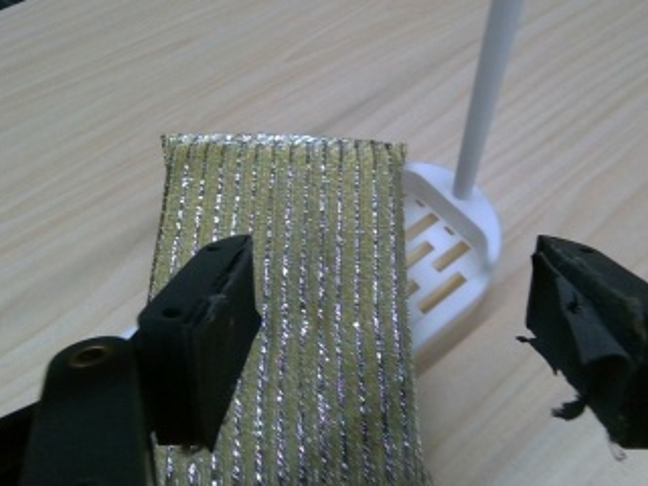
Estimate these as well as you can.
The spot at 592,165 is it farther from camera than the small white rack at 450,252? Answer: yes
camera to the spot at 7,310 distance pls
I need it in mm. Answer: Looks like 200 millimeters.
Measure the spot at 592,165 to the small white rack at 450,252, straight line. I need it in mm. Answer: Approximately 91 millimeters.
Can you tell how far the spot at 606,94 is from the camera? I need it in mm. Answer: I'd estimate 217 millimeters.
Any idea how far the spot at 606,94 is from the spot at 7,310? I need it in mm. Answer: 305 millimeters
Please report the distance between the lens and the spot at 450,322. I need it in mm. Answer: Close to 158 millimeters.
between the spot at 501,73 and the spot at 185,71 which is further from camera Answer: It would be the spot at 185,71.
